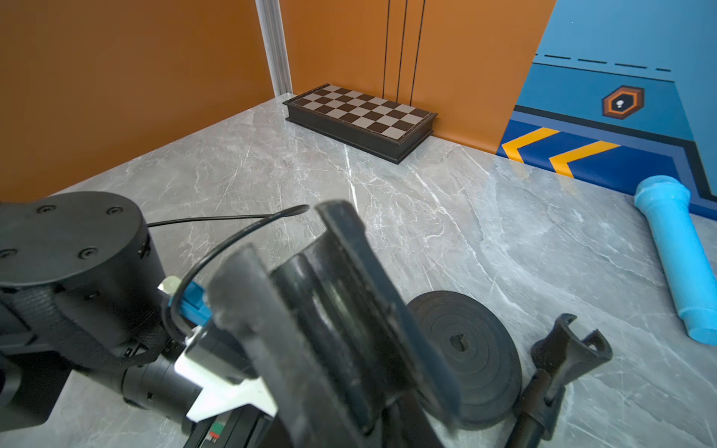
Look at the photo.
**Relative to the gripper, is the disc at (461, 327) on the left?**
Nope.

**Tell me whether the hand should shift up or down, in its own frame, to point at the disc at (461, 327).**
Down.

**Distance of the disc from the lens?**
23.7 cm.

